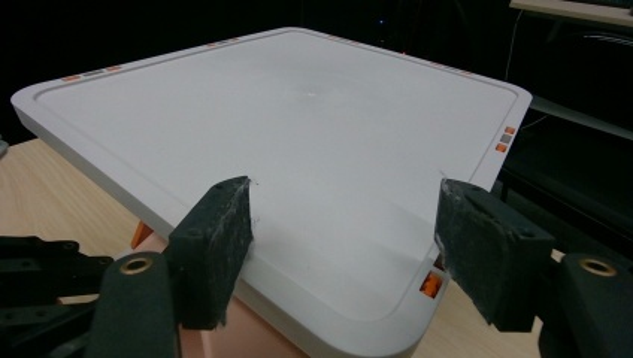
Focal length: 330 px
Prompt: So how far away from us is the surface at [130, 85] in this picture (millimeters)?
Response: About 207 millimeters.

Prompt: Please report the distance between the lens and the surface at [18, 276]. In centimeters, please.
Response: About 15.7 centimeters.

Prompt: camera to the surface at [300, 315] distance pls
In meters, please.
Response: About 0.098 meters.

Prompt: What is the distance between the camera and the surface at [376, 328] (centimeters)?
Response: About 9.6 centimeters.

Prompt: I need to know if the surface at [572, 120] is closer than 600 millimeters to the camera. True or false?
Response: False.

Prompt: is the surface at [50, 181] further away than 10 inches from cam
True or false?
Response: True.

